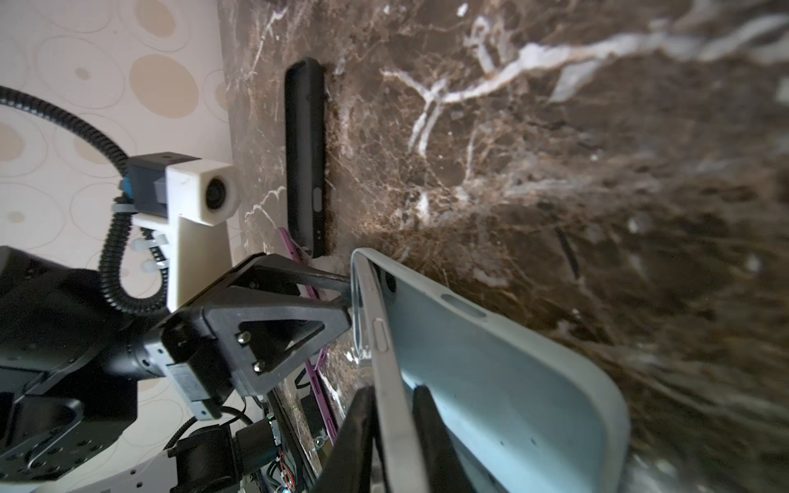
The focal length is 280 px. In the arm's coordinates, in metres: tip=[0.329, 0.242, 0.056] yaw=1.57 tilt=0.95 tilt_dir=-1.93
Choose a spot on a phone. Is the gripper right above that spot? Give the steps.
Phone: at (393, 383)
Going straight down, the gripper lands at: (475, 352)
Error right in the picture ≈ 0.010 m (as if seen from straight overhead; perspective puts the point's pixel left of the landing spot)
Error up in the picture ≈ 0.016 m (as if seen from straight overhead; perspective puts the point's pixel below the landing spot)
Picture right, in the arm's axes = (cos(yaw), sin(yaw)) = (cos(1.57), sin(1.57)) = (0.001, 1.000)
Picture up, in the arm's axes = (-sin(yaw), cos(yaw)) = (-1.000, 0.001)
Move = error right × picture right + error up × picture up = 0.010 × (0.001, 1.000) + 0.016 × (-1.000, 0.001) = (-0.016, 0.010) m
Target = tip + move = (0.329, 0.242) + (-0.016, 0.010) = (0.313, 0.252) m
Length of the move = √((-0.016)² + 0.010²) = 0.019 m
Lined up (within 0.02 m)? 0.019 < 0.02, so yes
